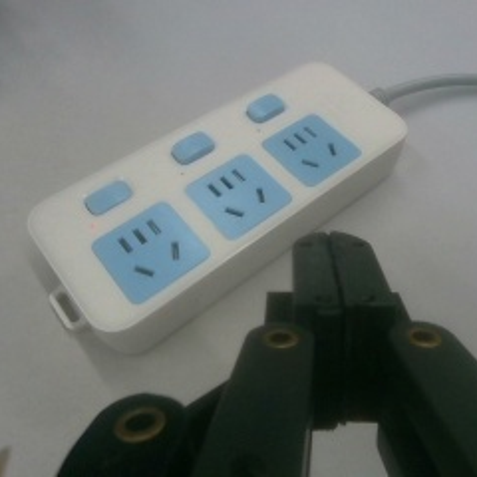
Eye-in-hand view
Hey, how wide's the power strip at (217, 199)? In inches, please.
Just about 2.8 in.
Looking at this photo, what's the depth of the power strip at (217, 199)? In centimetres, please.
I'd say 17.8 cm.
